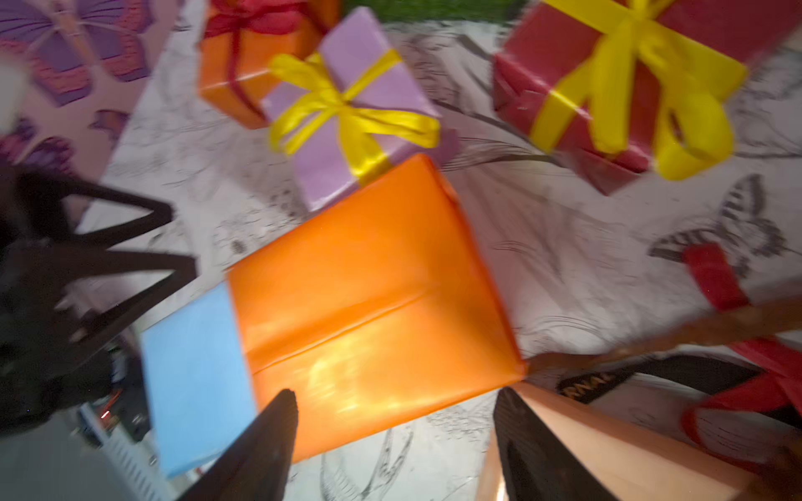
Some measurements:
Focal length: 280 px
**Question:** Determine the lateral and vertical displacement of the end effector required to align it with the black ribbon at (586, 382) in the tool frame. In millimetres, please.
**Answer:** 155 millimetres to the right, 106 millimetres down

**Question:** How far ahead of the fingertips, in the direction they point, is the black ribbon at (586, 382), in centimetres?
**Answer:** 9.6 centimetres

